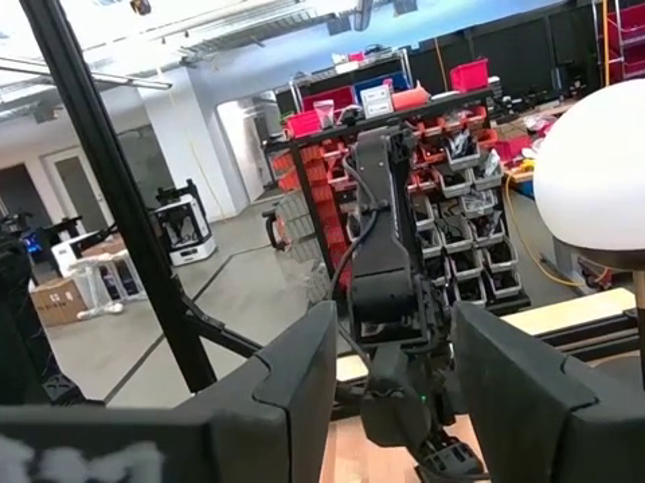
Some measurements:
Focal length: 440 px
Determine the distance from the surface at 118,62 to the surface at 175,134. 100.1 centimeters.
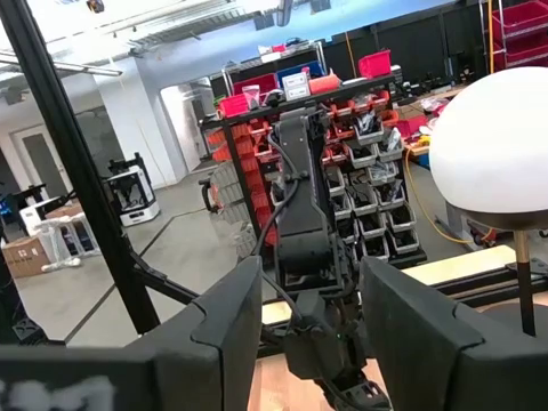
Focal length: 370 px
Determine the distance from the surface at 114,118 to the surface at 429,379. 602.4 centimeters.
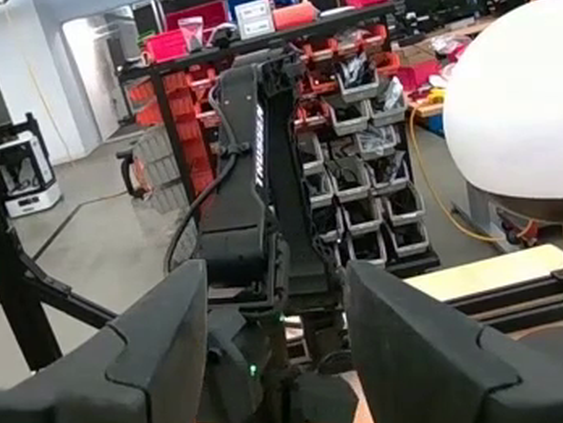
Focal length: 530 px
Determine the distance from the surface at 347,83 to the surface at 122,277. 188.7 centimeters.
